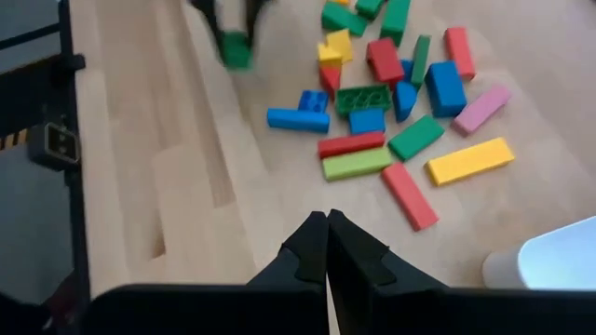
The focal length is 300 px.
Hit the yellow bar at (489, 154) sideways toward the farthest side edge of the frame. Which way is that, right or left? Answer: left
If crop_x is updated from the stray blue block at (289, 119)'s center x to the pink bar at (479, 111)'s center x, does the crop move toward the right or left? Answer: right
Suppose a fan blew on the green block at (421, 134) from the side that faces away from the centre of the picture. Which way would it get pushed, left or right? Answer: left
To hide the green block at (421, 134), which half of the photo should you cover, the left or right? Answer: right
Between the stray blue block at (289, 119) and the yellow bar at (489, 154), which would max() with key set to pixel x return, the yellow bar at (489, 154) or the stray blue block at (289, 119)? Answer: the yellow bar
